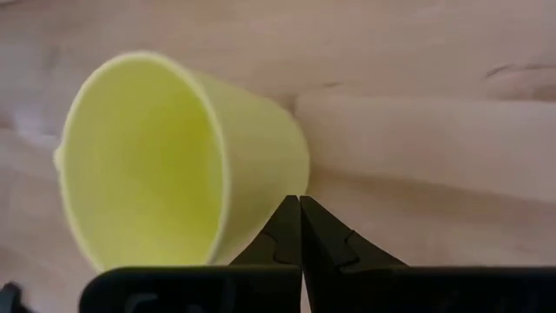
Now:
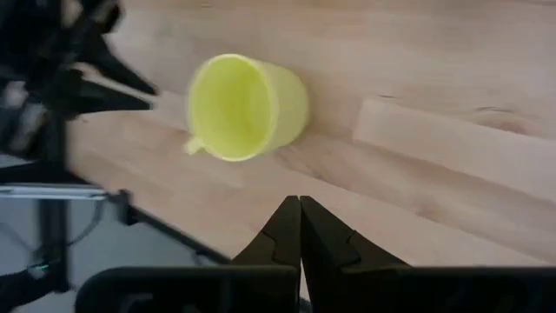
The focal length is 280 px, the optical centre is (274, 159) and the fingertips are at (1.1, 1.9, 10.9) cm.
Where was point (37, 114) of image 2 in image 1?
out of view
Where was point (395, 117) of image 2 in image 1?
[353, 115]
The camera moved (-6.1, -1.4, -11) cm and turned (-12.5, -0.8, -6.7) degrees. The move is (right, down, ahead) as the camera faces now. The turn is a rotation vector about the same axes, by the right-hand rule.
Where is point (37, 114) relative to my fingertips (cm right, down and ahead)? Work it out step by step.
Match in image 1: out of view, so can't triangulate
Depth by eye ~ 23.5 cm
Right of the camera ~ -20.1 cm
Down from the camera ~ -3.8 cm
Offset = (right, down, depth) - fingertips = (-20.1, -3.8, 23.5) - (1.1, 1.9, 10.9) = (-21.2, -5.7, 12.6) cm
Would the fingertips close on that exact spot? no
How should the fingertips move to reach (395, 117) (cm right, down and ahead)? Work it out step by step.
Match in image 1: (353, 115)
Lens distortion: small
Corrected for the turn = (353, 115) rotated by (12.5, 0.8, 6.7) degrees = (371, 60)
Shift in y = 60 - 117 = -57 px
Pixels from centre = 60 - 159 = -99 px
Depth = (focal length * move down - pixels from centre * move ahead) / shift = (280 * (-1.4) - (-99) * (-11)) / (-57) = (-392 - 1089) / (-57) = -1481 / (-57) = 26.0 cm
Right of the camera = (x - centre x) * depth / focal length = (395 - 274) * 26.0 / 280 = 11.2 cm
Down from the camera = (y - centre y) * depth / focal length = (117 - 159) * 26.0 / 280 = -3.9 cm
Offset = (right, down, depth) - fingertips = (11.2, -3.9, 26.0) - (1.1, 1.9, 10.9) = (10.1, -5.8, 15.1) cm
Would the fingertips close on that exact spot? no
